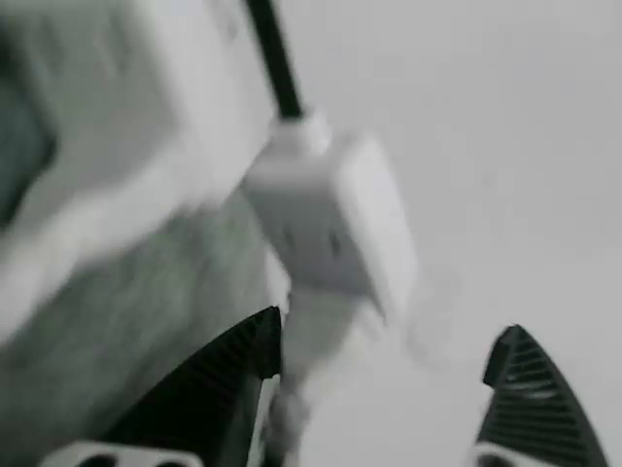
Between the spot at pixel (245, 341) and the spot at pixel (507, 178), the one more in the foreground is the spot at pixel (245, 341).
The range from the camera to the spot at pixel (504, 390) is 9.4 centimetres.
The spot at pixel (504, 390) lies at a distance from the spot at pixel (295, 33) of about 20.7 centimetres.
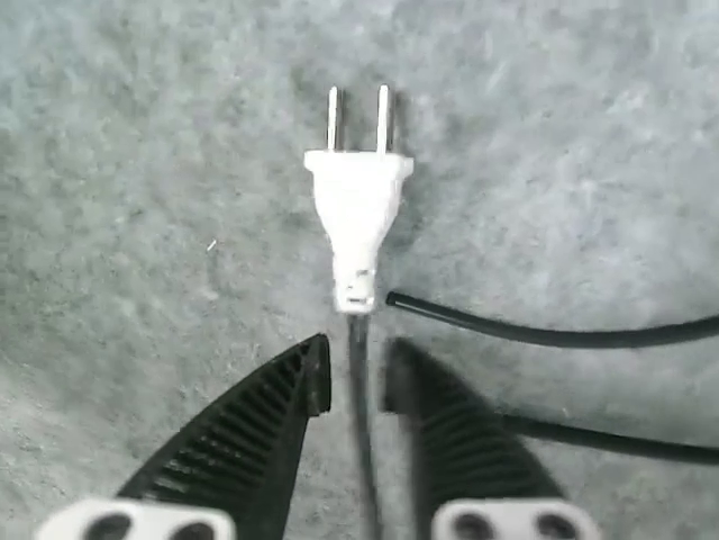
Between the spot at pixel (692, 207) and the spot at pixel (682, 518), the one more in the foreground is the spot at pixel (692, 207).
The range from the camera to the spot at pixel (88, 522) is 7.0 centimetres.
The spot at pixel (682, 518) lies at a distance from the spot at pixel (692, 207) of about 10.0 centimetres.
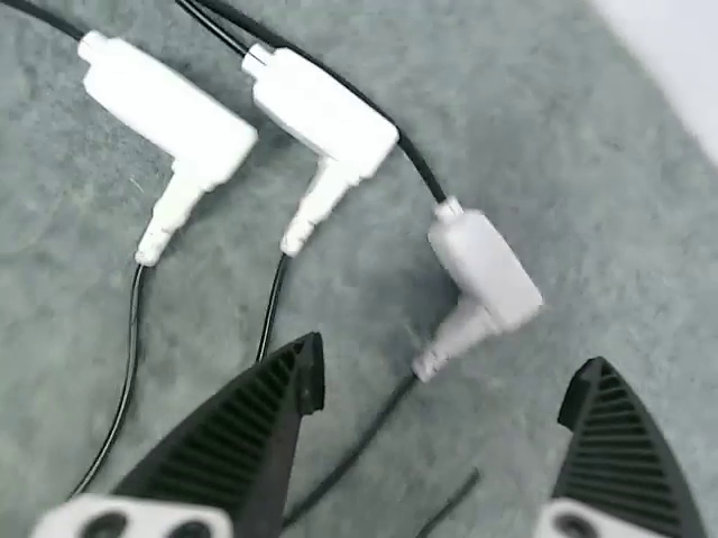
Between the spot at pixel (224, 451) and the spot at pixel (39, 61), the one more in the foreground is the spot at pixel (224, 451).
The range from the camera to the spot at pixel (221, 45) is 18.9 centimetres.
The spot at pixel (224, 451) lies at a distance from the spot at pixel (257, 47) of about 14.0 centimetres.
